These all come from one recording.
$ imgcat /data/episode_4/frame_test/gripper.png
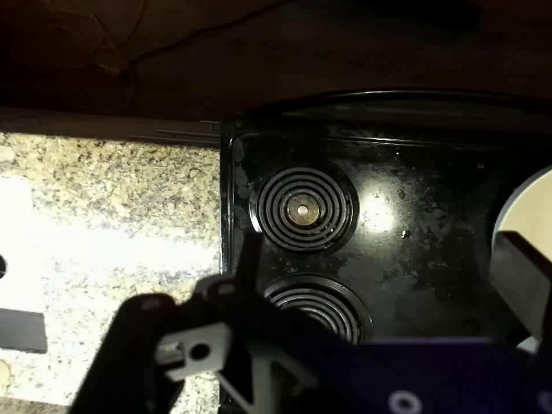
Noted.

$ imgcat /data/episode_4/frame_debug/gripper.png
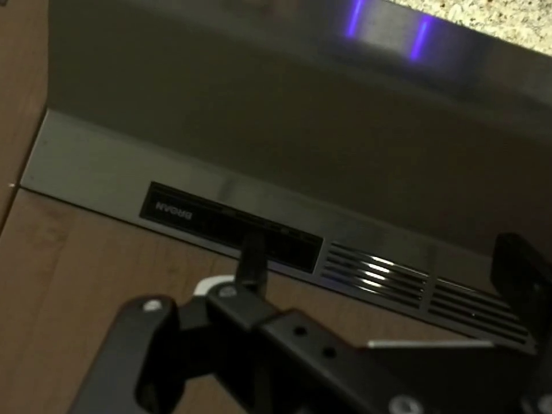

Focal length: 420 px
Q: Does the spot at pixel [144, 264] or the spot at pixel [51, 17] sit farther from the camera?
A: The spot at pixel [144, 264].
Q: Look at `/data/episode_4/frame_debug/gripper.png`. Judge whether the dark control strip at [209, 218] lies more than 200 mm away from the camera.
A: Yes.
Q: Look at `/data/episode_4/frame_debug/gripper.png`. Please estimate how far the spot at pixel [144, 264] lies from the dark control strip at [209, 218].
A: 62 mm.
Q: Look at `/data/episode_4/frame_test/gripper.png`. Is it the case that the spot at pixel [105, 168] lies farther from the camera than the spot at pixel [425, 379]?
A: Yes.
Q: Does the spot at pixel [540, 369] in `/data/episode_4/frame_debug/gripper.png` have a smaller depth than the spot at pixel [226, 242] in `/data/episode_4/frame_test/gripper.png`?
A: Yes.
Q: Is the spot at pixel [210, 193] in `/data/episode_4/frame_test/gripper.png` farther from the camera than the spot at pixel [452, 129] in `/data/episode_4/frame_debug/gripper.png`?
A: Yes.
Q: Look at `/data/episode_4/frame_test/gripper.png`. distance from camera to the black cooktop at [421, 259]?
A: 717 mm.
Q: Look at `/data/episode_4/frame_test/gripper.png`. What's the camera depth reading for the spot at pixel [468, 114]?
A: 697 mm.
